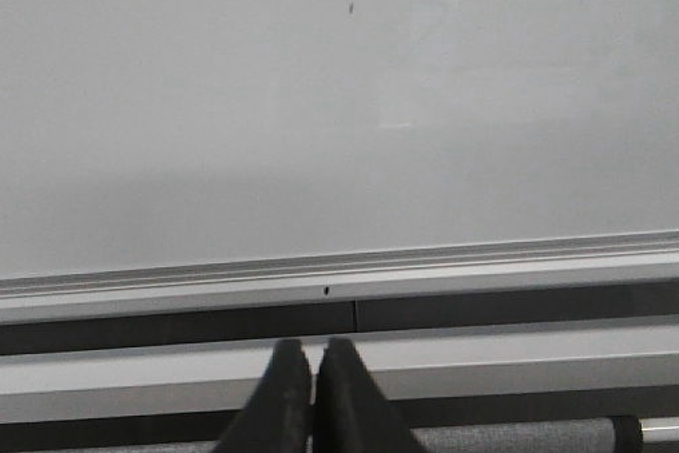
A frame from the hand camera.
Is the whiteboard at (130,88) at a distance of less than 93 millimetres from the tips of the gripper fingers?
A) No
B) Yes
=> A) No
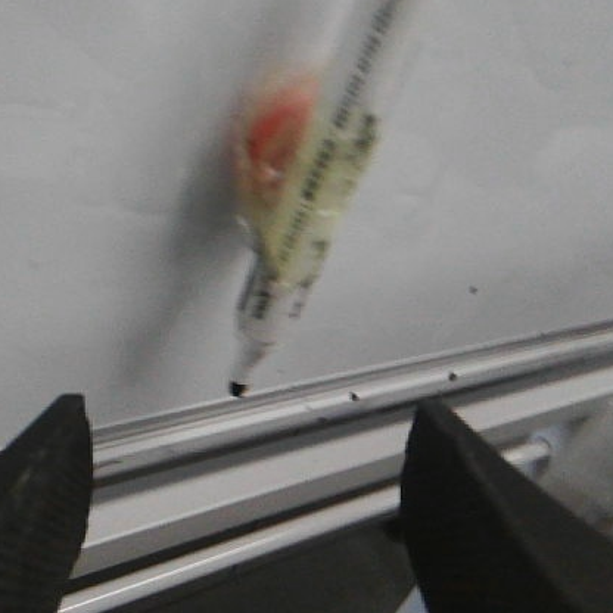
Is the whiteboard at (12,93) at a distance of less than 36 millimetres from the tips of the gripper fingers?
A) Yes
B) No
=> B) No
